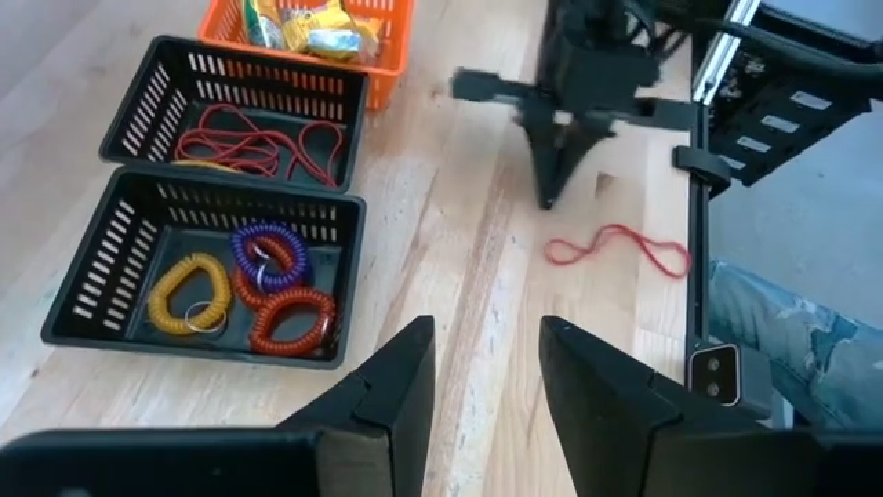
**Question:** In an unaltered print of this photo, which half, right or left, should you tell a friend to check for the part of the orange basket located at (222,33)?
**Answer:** left

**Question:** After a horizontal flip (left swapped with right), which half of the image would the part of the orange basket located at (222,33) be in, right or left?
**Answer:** right

